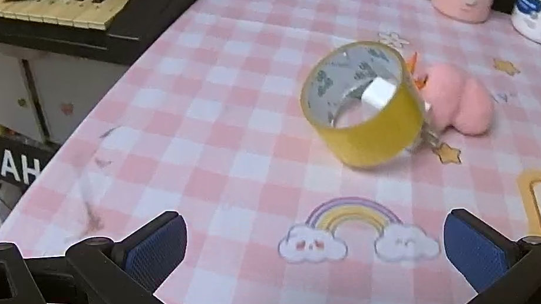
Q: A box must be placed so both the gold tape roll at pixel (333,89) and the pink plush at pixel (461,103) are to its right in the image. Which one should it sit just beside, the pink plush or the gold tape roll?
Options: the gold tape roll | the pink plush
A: the gold tape roll
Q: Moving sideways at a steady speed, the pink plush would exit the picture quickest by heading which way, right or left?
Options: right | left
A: right
